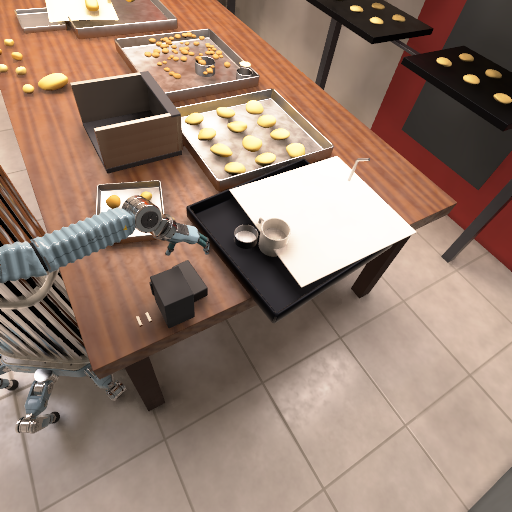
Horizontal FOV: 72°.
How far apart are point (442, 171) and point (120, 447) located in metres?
2.59

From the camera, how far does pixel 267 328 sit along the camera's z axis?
1.88 meters

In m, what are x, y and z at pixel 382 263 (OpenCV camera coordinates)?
(0.647, 0.038, 1.783)

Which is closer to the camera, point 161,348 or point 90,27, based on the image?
point 161,348

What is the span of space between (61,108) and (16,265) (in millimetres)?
1185

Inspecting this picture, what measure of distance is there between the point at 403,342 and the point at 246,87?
5.242ft

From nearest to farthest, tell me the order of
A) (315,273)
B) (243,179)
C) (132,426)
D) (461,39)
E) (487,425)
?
(315,273) < (243,179) < (132,426) < (487,425) < (461,39)

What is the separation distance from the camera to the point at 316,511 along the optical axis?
142.1cm

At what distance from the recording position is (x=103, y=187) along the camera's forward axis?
4.067ft

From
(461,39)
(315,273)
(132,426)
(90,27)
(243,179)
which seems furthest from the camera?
(461,39)

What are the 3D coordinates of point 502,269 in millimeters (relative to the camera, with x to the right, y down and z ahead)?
(1648, 90, 2331)

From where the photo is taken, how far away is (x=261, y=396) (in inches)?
65.58

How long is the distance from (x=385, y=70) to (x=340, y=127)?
4.368 ft

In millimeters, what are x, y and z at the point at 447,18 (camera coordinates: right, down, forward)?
(1164, -1443, 2119)

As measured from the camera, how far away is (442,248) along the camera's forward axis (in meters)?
2.38

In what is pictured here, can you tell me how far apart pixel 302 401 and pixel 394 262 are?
3.636 ft

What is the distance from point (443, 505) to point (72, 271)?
1.75 metres

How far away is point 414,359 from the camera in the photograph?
1870 mm

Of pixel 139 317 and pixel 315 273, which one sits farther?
pixel 315 273

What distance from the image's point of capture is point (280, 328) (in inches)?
74.34

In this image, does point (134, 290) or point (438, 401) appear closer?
point (134, 290)

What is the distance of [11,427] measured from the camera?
1.47 metres

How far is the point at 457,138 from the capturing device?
2.32 meters
